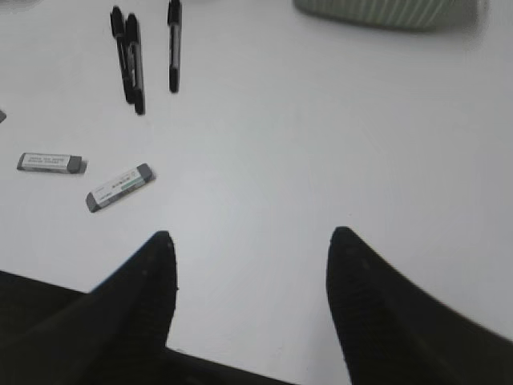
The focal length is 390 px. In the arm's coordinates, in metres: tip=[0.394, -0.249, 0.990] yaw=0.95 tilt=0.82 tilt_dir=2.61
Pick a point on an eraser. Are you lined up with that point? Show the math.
Eraser: pixel (139, 176)
Where the gripper would land if it went straight down: (276, 309)
Error right in the image ≈ -0.116 m
Error up in the image ≈ 0.115 m
Image right, in the arm's axes = (cos(yaw), sin(yaw)) = (cos(0.95), sin(0.95)) = (0.582, 0.813)
Image up, in the arm's axes = (-sin(yaw), cos(yaw)) = (-0.813, 0.582)
Move = error right * image right + error up * image up = -0.116 * (0.582, 0.813) + 0.115 * (-0.813, 0.582) = (-0.161, -0.027) m
New position = tip + move = (0.394, -0.249) + (-0.161, -0.027) = (0.233, -0.276) m
Distance to move = sqrt((-0.161)^2 + (-0.027)^2) = 0.163 m
Lined up (within 0.02 m)? 0.163 >= 0.02, so no
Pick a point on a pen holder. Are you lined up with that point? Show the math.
Pen holder: pixel (390, 14)
Where the gripper would land if it went straight down: (276, 309)
Error right in the image ≈ 0.129 m
Error up in the image ≈ 0.289 m
Image right, in the arm's axes = (cos(yaw), sin(yaw)) = (cos(0.95), sin(0.95)) = (0.582, 0.813)
Image up, in the arm's axes = (-sin(yaw), cos(yaw)) = (-0.813, 0.582)
Move = error right * image right + error up * image up = 0.129 * (0.582, 0.813) + 0.289 * (-0.813, 0.582) = (-0.160, 0.273) m
New position = tip + move = (0.394, -0.249) + (-0.160, 0.273) = (0.234, 0.024) m
Distance to move = sqrt((-0.160)^2 + 0.273^2) = 0.316 m
Lined up (within 0.02 m)? 0.316 >= 0.02, so no
